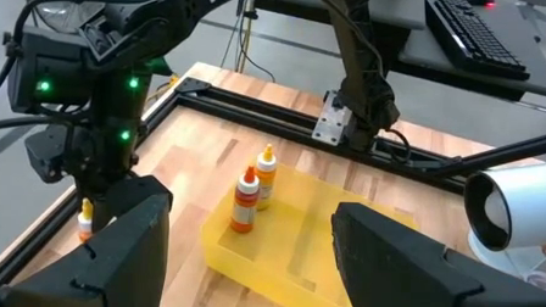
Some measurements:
So how far away from us is the orange-tipped bottle at (246,191) in this picture?
~532 millimeters
